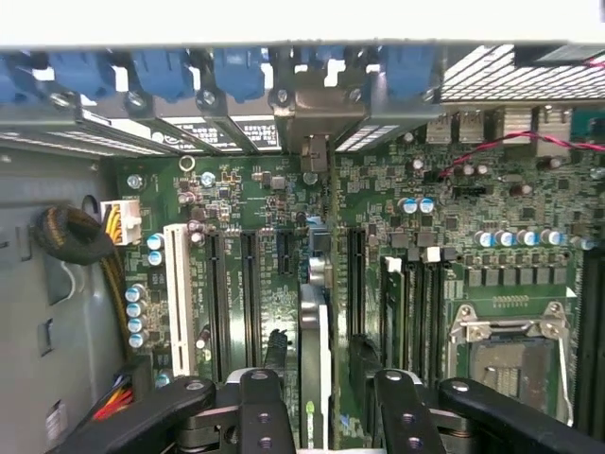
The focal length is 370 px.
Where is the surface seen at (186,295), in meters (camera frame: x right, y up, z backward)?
(-0.065, -0.036, -0.211)

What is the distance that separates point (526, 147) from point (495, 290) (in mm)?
86

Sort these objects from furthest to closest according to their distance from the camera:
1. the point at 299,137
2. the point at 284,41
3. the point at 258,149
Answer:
the point at 258,149, the point at 299,137, the point at 284,41

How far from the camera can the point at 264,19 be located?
0.06 metres

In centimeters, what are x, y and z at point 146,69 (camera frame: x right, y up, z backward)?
(-3.7, 3.9, -8.8)

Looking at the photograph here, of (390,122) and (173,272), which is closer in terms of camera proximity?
(390,122)

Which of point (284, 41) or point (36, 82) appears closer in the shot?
point (284, 41)

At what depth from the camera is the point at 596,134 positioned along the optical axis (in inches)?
8.40

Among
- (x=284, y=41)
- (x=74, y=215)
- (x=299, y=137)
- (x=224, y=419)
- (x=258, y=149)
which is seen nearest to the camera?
(x=284, y=41)

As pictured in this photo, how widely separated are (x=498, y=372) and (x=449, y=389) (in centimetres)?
16.1

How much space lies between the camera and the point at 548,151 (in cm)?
18.7

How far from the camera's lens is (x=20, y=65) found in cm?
9.2

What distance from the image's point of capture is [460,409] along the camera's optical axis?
9.3cm

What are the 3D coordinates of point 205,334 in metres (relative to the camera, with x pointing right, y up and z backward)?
(-0.057, -0.061, -0.219)

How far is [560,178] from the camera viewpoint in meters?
0.22

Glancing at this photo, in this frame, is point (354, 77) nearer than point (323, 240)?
Yes

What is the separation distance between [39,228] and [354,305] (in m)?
0.16

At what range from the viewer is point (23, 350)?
0.15 metres

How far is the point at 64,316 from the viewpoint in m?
0.17

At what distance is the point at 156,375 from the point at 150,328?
2.8cm

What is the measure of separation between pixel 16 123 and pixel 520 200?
0.24m

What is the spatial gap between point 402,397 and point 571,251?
0.19 metres

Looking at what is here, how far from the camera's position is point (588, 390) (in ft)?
0.76
